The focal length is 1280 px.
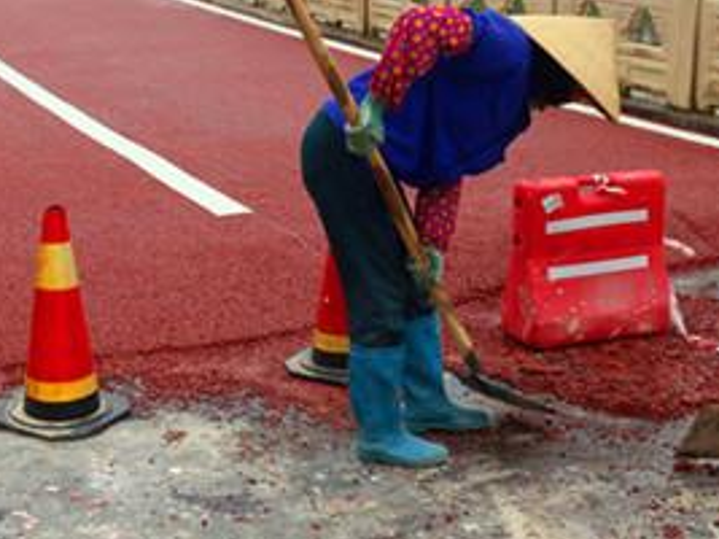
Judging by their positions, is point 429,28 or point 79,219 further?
point 79,219

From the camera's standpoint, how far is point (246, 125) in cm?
942

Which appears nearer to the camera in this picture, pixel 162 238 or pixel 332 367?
pixel 332 367

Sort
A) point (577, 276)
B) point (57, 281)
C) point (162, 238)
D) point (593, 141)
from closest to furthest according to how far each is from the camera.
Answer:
point (57, 281) < point (577, 276) < point (162, 238) < point (593, 141)

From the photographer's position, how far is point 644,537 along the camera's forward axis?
12.0 feet

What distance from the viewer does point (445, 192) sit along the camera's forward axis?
13.3ft

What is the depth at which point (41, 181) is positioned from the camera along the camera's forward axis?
7.64 meters

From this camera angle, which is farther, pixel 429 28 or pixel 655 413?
pixel 655 413

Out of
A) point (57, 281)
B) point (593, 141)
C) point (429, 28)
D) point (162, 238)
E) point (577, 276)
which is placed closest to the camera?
point (429, 28)

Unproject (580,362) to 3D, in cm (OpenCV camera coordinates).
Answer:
(86, 36, 496)

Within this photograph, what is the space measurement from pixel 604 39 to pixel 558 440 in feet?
4.43

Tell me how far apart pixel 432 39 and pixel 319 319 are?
5.04 ft

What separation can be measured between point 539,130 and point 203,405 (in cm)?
526

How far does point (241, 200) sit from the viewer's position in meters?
7.17

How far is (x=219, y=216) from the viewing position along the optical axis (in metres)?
6.82

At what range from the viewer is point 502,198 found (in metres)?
7.25

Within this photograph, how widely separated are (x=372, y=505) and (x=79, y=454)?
0.99 meters

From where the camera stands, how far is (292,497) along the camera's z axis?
387cm

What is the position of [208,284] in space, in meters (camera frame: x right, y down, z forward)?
(-0.67, 0.06, 5.75)

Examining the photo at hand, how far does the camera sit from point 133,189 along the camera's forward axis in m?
7.44

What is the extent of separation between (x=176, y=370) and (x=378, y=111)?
159cm

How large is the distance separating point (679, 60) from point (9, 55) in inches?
280

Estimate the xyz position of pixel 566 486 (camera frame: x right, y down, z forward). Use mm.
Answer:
(640, 666, 3965)
